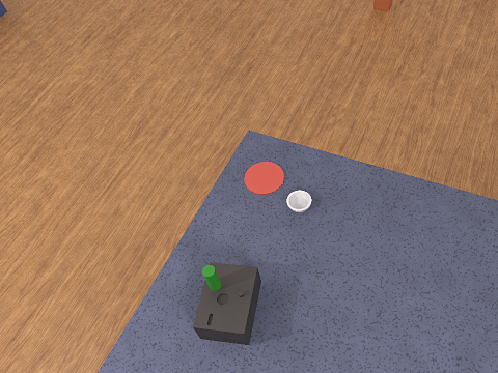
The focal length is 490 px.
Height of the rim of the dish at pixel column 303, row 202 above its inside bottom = 0.6 inches
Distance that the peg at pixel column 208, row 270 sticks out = 2.7 inches
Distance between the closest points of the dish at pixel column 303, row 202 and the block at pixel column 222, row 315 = 7.4 inches
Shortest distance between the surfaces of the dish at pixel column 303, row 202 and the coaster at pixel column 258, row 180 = 1.8 inches
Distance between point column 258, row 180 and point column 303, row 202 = 5.2 inches
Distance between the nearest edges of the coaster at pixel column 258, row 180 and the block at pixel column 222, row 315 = 9.1 inches
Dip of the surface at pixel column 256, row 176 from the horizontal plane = 0 deg
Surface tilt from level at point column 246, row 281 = 0 deg
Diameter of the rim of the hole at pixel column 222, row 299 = 1.0 inches
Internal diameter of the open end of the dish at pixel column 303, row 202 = 2.0 inches
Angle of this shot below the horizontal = 54 deg
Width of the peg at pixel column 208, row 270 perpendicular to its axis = 1.0 inches
